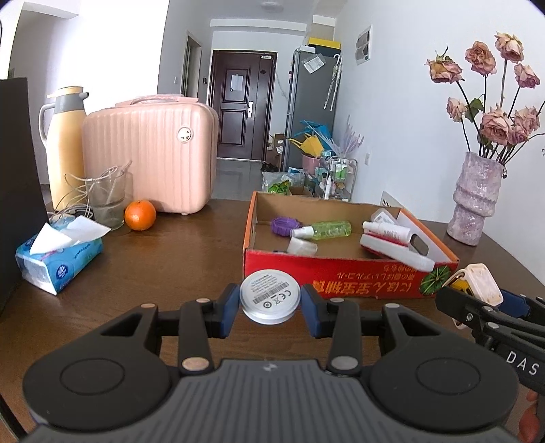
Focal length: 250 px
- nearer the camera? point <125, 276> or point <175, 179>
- Point <125, 276>
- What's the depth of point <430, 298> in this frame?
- 34 centimetres
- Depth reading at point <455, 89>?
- 78 centimetres
